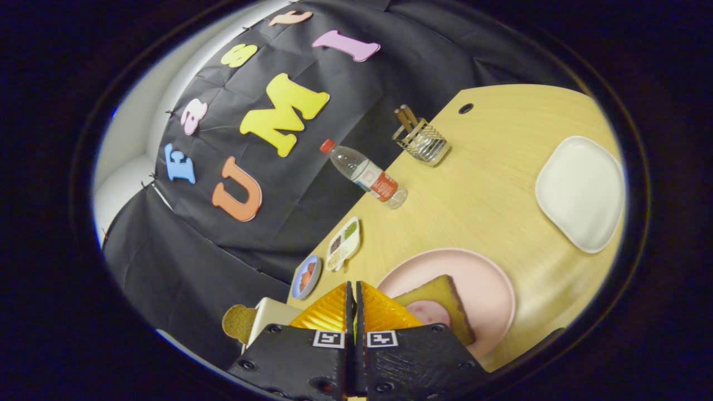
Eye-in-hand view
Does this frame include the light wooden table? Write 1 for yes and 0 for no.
1
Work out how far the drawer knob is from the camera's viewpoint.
No drawer knob in view, so I can't say.
